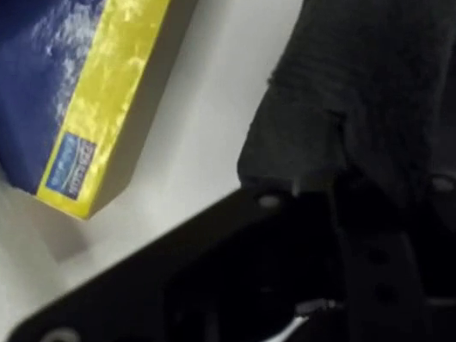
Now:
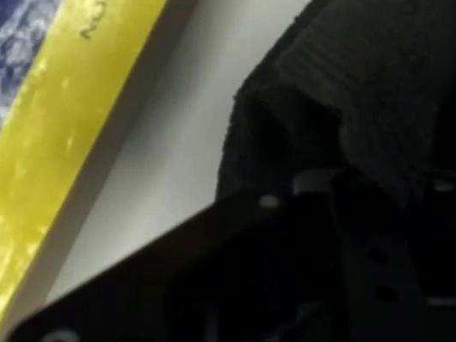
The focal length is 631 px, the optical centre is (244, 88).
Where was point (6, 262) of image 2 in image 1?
[104, 131]
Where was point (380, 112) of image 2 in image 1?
moved
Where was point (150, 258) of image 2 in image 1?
on the gripper
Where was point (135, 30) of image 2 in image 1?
out of view
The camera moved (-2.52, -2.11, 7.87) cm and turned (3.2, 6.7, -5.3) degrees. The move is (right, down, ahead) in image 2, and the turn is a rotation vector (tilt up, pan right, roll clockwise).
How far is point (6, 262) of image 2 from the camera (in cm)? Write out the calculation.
Match in image 1: (104, 131)
Lens distortion: small
Corrected for the turn = (104, 131) rotated by (-3.2, -6.7, 5.3) degrees = (18, 151)
Parallax in y = 151 - 262 = -111 px
Pixels from centre = 151 - 88 = 63 px
Depth = (focal length · move down - pixels from centre · move ahead) / parallax = (631 · (-2.11) - 63 · 7.87) / (-111) = (-1331.41 - 495.81) / (-111) = -1827.22 / (-111) = 16.5 cm
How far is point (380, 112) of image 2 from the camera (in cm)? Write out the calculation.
Match in image 1: it moved, so can't triangulate
Estimated depth ≈ 13.0 cm
